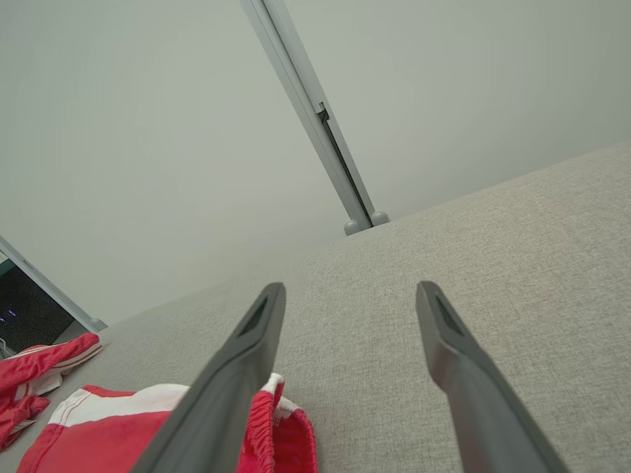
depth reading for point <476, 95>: 596 mm.
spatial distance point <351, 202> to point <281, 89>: 273 mm.
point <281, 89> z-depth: 666 mm.
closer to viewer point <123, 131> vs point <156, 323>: Point <156, 323>.
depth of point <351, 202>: 757 mm.
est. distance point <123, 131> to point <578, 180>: 849 mm.
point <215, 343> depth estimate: 347 mm.
